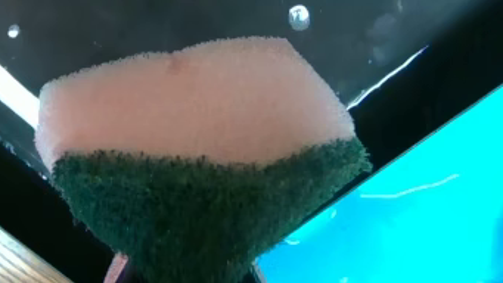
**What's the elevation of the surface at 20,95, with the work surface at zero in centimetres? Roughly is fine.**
0

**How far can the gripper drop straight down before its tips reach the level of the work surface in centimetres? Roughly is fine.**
13

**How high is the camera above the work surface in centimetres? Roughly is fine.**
20

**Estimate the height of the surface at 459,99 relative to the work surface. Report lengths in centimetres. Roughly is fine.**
3

